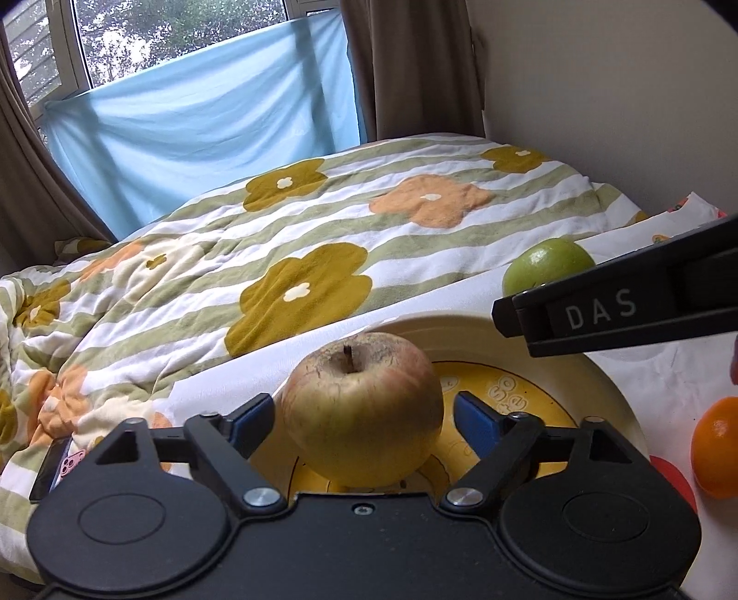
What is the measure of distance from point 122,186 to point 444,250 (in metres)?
1.332

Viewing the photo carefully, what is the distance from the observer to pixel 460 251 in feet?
2.017

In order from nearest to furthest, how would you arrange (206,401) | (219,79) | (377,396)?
(377,396) < (206,401) < (219,79)

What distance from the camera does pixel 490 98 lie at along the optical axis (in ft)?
3.826

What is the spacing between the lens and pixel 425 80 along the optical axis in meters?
1.166

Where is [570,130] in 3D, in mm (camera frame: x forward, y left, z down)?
(892, -710, -651)

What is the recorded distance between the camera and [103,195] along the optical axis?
108.5 centimetres

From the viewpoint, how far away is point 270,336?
0.537m

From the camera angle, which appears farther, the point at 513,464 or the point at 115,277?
the point at 115,277

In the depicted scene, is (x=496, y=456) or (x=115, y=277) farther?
(x=115, y=277)

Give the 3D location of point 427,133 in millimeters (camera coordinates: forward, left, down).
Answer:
(1318, -276, -808)

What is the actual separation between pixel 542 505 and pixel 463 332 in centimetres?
15.1

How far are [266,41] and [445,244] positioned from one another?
1164mm

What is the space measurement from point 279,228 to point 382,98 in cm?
81.1

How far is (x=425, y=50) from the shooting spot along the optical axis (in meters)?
1.069

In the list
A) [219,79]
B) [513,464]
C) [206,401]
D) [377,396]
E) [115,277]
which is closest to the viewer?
[513,464]

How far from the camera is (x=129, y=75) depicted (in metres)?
0.846

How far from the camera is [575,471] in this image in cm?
6.3

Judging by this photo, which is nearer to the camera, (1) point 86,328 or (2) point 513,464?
(2) point 513,464

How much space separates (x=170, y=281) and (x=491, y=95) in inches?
54.25

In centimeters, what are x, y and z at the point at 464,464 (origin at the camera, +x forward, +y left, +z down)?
(15.6, -5.0, 7.2)

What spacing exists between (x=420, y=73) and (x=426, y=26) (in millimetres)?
223

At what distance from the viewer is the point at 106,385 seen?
52.3cm
